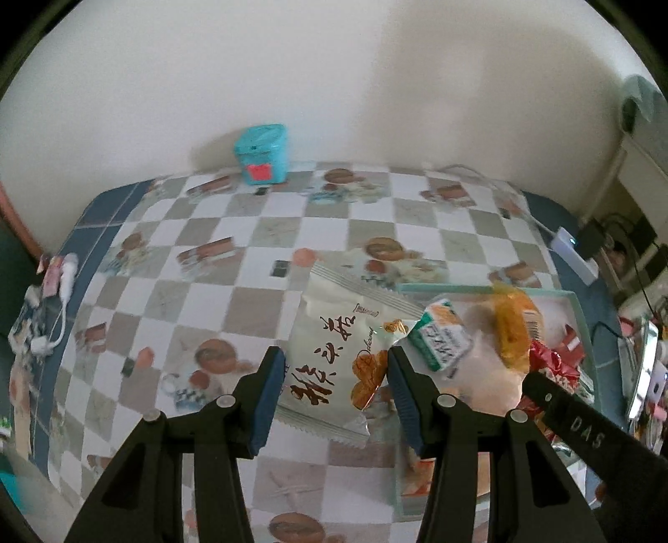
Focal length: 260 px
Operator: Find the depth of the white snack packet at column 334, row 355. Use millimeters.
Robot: 118 mm
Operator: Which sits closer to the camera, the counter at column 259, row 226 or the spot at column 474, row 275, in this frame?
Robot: the spot at column 474, row 275
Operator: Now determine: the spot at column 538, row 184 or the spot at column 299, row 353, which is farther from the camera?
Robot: the spot at column 538, row 184
